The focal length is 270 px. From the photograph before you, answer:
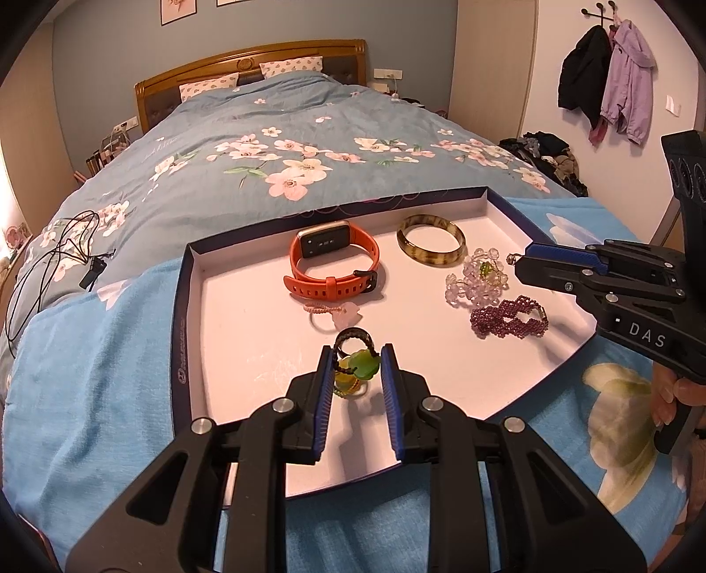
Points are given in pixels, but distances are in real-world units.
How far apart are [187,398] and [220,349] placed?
0.155ft

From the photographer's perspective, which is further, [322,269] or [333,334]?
[322,269]

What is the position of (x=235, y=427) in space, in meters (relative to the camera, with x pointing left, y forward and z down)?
(0.039, 0.072, 0.046)

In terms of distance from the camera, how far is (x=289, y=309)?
0.592 ft

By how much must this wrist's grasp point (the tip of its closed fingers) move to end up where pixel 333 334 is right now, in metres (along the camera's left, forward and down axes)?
(0.014, 0.038, -0.003)

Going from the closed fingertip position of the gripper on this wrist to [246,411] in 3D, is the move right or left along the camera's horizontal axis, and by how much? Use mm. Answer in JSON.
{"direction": "left", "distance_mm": 61}

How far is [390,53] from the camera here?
160.4 centimetres

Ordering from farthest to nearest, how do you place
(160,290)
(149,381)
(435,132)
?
1. (435,132)
2. (160,290)
3. (149,381)

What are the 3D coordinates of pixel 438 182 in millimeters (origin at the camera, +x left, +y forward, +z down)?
(-159, 483, -196)

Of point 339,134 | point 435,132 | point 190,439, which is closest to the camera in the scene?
point 190,439

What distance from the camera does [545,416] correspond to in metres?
0.125

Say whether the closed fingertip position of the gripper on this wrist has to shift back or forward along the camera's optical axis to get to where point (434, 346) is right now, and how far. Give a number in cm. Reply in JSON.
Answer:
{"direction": "forward", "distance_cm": 3.2}

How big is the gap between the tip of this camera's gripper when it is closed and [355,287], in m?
0.061

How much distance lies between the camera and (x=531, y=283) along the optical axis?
0.469ft

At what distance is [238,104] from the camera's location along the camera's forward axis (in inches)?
46.33

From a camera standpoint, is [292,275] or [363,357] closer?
[363,357]

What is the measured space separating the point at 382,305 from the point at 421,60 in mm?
2506

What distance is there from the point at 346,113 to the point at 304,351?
1092 mm

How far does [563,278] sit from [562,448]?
0.106 metres

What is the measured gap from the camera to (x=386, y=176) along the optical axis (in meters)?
0.471

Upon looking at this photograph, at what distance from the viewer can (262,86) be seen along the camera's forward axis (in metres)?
1.307

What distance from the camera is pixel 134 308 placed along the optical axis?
0.169 m

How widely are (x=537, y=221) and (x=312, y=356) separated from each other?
293 millimetres

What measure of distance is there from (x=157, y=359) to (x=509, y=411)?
23.0 centimetres

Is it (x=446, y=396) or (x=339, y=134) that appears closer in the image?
(x=446, y=396)

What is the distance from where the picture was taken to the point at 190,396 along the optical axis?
0.391 feet

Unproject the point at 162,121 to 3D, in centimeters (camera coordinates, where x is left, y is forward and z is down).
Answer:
(122.1, 114.9, -102.6)
